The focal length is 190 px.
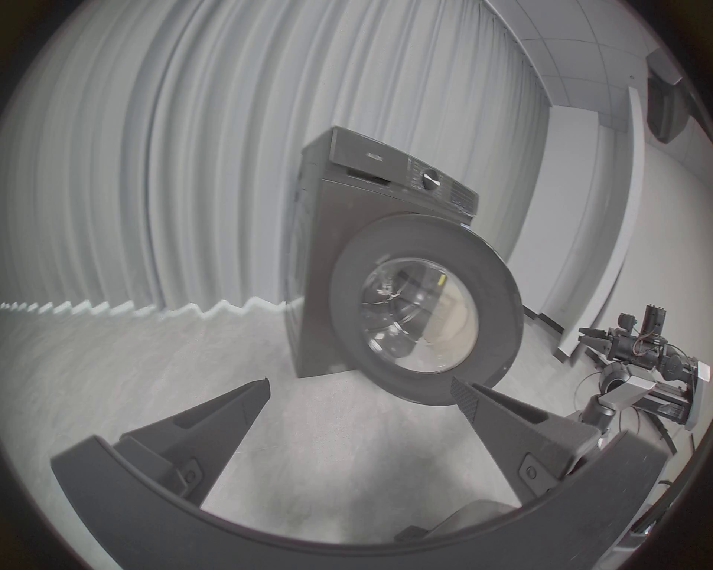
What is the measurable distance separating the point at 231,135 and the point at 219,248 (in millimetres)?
519

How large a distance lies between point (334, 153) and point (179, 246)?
2.841 feet

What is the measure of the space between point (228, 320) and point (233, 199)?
601 millimetres

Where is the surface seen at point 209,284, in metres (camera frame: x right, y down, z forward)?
(-0.747, -0.003, 0.846)

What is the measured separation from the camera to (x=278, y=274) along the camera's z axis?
3.240 feet

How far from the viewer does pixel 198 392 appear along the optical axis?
1.718ft

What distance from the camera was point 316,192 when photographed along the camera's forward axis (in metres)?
0.424

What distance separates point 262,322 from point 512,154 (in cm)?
248.4

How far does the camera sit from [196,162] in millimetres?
561

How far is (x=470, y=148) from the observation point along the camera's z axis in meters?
1.098

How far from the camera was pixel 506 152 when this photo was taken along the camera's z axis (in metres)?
1.245

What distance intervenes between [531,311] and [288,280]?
2902 millimetres

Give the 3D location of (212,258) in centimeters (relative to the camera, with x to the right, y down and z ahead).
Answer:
(-70.5, -13.1, 81.7)

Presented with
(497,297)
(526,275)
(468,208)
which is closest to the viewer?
(497,297)

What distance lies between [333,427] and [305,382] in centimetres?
21.5

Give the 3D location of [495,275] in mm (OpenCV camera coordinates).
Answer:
(263, -18, 313)

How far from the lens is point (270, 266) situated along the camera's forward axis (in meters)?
0.962

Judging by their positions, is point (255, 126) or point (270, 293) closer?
point (255, 126)

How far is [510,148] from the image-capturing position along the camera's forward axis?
1244 mm

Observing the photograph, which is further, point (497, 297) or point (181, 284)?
point (181, 284)

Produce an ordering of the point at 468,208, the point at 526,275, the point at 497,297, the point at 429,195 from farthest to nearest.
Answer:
1. the point at 526,275
2. the point at 468,208
3. the point at 429,195
4. the point at 497,297

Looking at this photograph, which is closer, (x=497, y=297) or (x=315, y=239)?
(x=497, y=297)

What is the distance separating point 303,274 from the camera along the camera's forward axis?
1.761 ft
